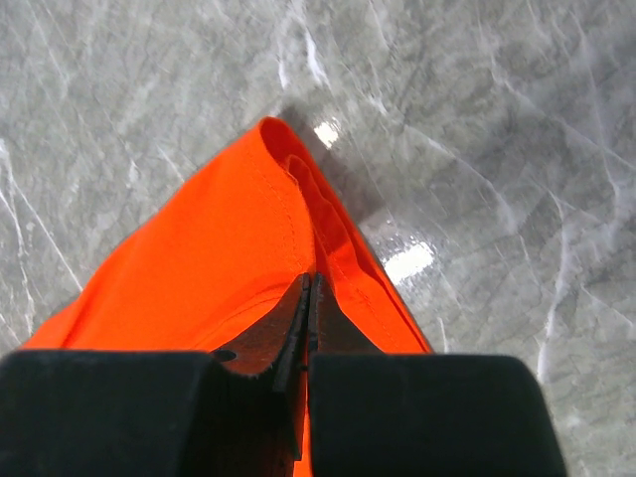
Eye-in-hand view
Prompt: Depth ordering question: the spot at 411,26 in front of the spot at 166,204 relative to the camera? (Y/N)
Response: Y

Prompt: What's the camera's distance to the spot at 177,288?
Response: 9.0 inches

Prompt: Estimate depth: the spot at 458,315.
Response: 7.5 inches

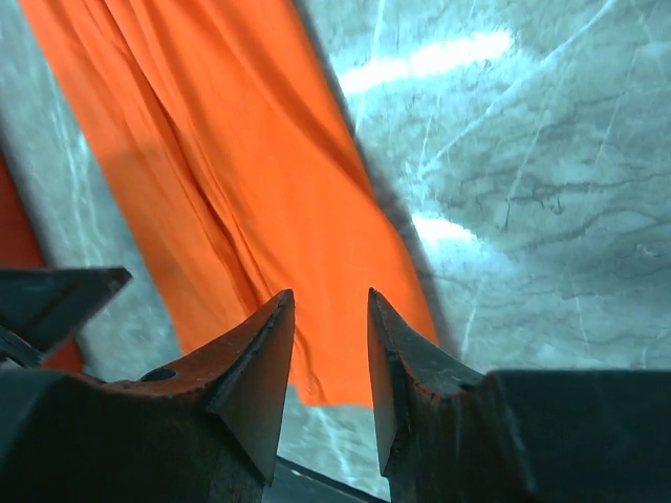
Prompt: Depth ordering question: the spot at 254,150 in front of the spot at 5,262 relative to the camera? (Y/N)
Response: Y

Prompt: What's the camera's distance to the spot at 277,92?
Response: 7.8 inches

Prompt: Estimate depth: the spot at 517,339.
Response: 7.2 inches

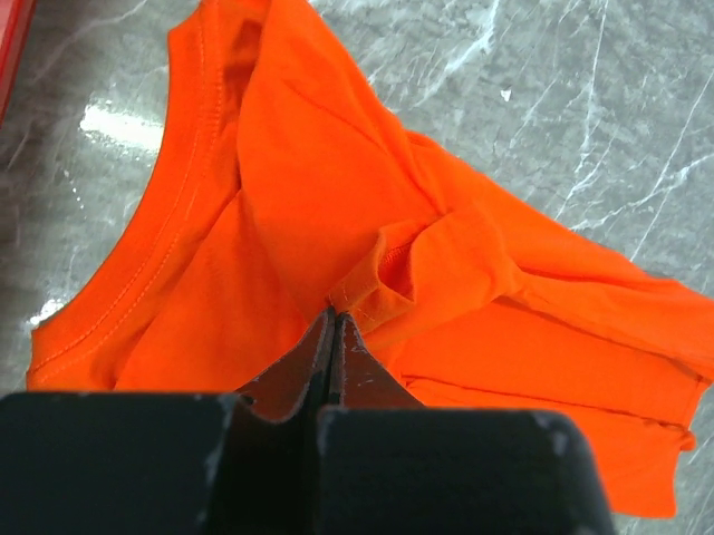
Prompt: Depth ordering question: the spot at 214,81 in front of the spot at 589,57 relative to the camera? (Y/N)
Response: Y

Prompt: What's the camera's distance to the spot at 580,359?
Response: 15.5 inches

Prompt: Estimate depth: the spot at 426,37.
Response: 11.4 inches

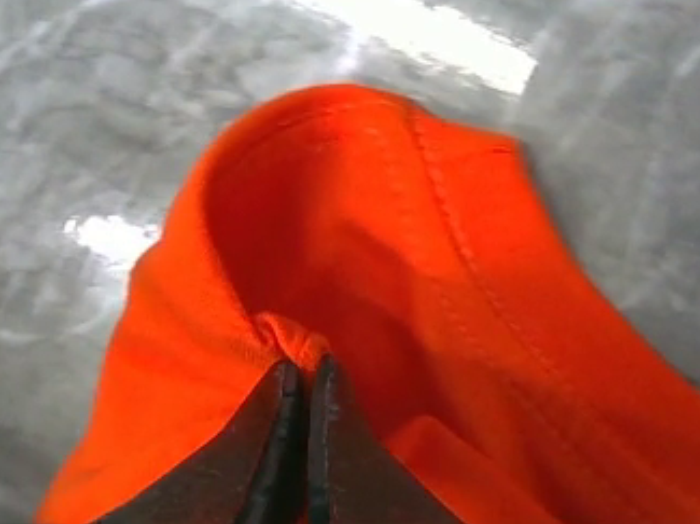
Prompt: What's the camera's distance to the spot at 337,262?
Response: 6.9 inches

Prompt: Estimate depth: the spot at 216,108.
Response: 7.3 inches

